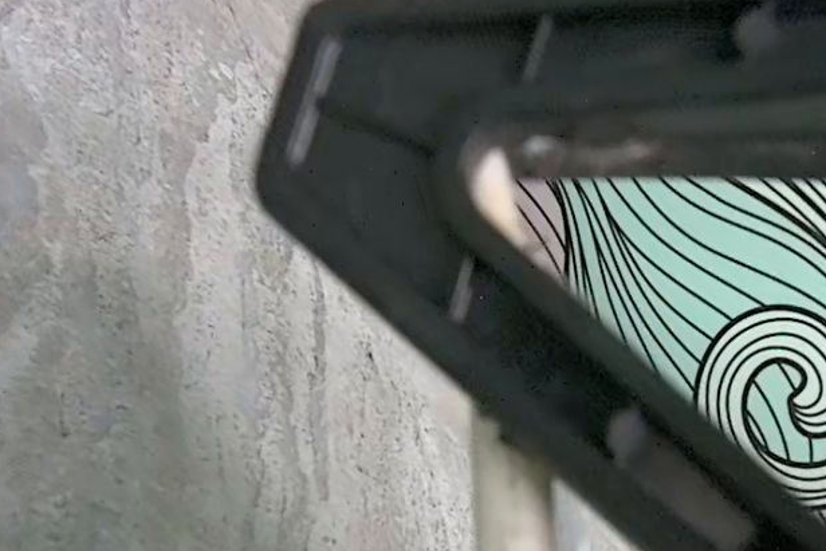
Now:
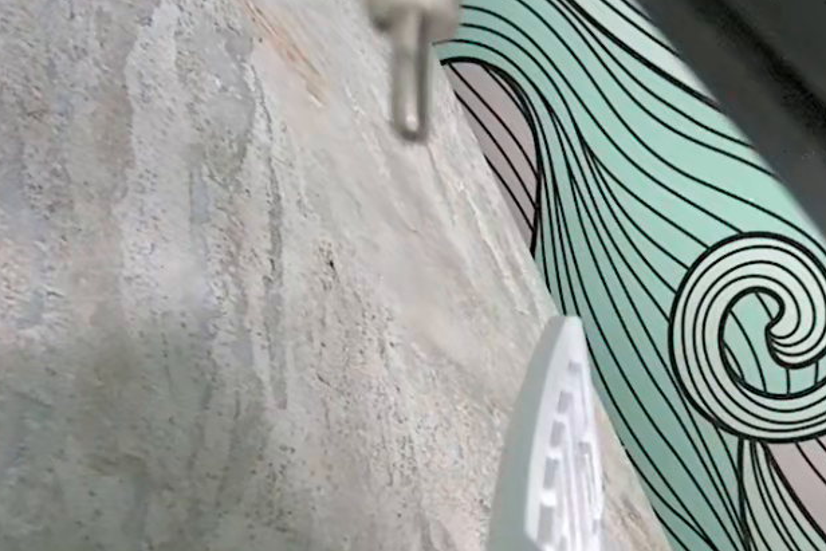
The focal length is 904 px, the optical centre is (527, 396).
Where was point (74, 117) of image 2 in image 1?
[139, 236]
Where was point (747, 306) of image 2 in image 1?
[770, 376]
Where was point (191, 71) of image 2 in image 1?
[243, 181]
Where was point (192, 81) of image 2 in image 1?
[244, 190]
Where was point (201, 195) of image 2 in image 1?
[252, 299]
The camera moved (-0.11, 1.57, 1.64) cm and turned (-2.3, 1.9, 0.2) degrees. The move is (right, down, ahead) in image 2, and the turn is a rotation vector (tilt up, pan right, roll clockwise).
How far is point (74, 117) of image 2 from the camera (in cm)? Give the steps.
Same point in image 1: (139, 236)
Lens distortion: small, but non-square pixels can throw off triangulation
Estimated depth ≈ 23.8 cm
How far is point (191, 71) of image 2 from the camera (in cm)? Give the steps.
Same point in image 1: (243, 181)
Lens distortion: small, but non-square pixels can throw off triangulation
Estimated depth ≈ 29.1 cm
